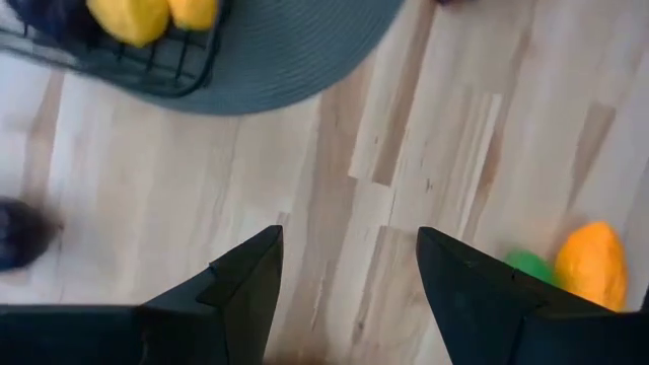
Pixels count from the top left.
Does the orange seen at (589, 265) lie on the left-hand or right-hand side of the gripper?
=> right
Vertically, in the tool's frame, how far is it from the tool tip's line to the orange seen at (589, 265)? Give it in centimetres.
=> 12.0 centimeters down
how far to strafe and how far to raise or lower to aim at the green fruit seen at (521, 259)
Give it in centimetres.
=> 17.6 centimeters right, 11.8 centimeters down
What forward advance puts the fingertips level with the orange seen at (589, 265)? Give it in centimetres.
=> 16.6 centimeters
